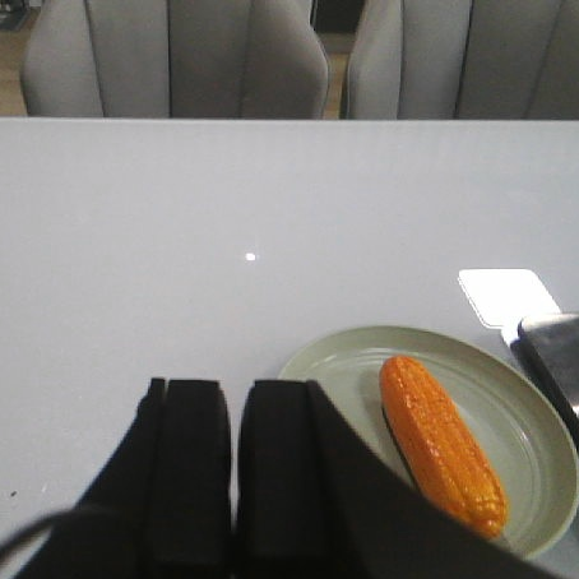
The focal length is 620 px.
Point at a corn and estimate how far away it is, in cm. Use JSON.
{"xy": [454, 475], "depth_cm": 36.7}
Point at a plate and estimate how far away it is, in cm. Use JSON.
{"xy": [517, 426], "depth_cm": 44.0}
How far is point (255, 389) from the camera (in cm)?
10.8
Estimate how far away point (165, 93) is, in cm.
110.8
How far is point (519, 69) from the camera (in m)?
1.12
